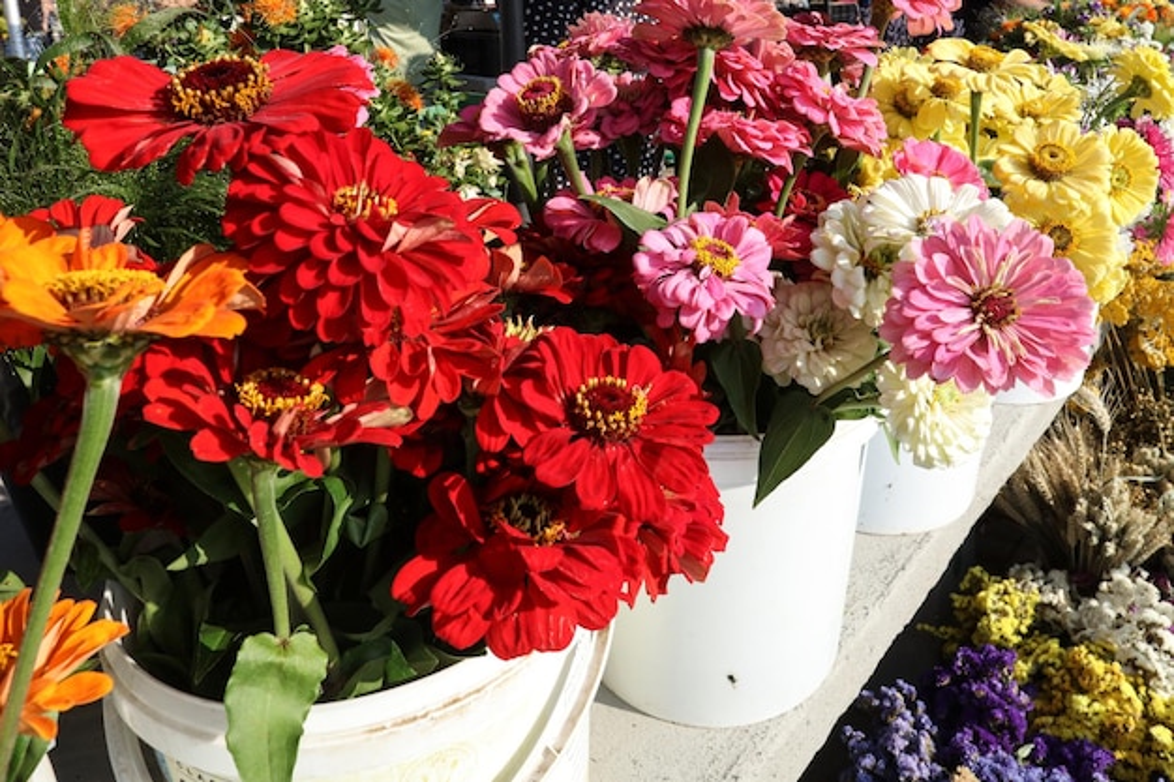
How much distance separates the camera from the white zinnia flower at pixel (923, 209)? No need to be exact. ~0.84m
Work out which of the pink zinnia flower at pixel (989, 308) and the yellow zinnia flower at pixel (983, 64) is closer to the camera. The pink zinnia flower
Estimate the real-world distance between the yellow zinnia flower at pixel (983, 64) and the pink zinnia flower at pixel (989, 308). No need to be exact. ~0.41m
How far are the spot at pixel (379, 195) and the white zinnia flower at pixel (923, 209) from each other? No need to be exact. ~0.31m
Let me know whether the spot at pixel (379, 195) is farther from the camera than 0.3m. Yes or no? Yes
Is the white plastic bucket at pixel (751, 597) less than 2.1m from the camera? Yes or no? Yes
